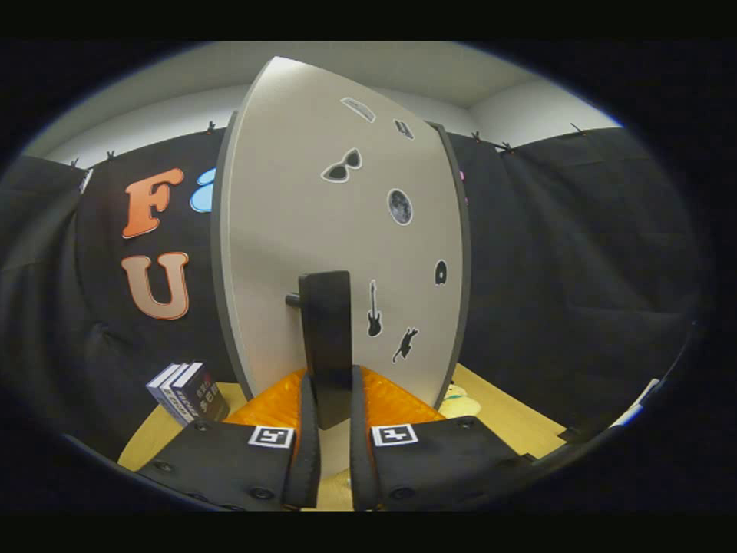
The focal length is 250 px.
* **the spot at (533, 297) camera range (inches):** 37
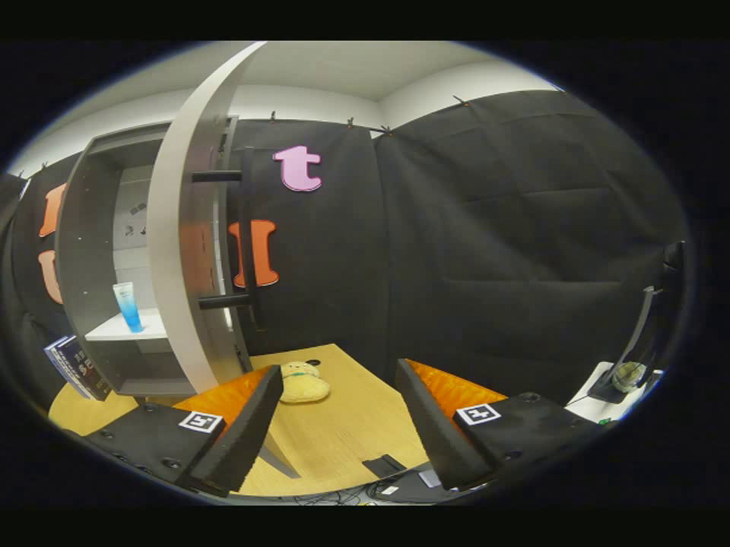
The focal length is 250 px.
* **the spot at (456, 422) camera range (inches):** 3
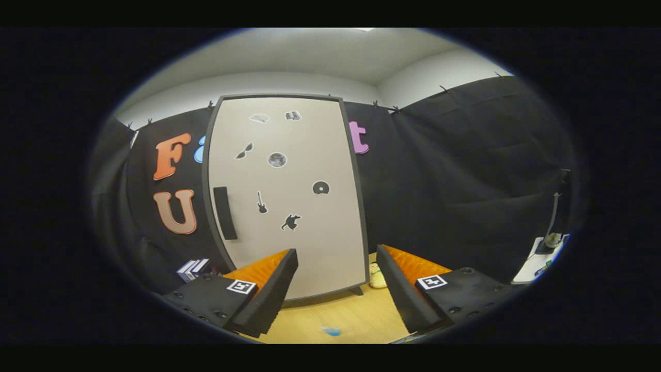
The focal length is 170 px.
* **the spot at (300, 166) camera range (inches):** 15
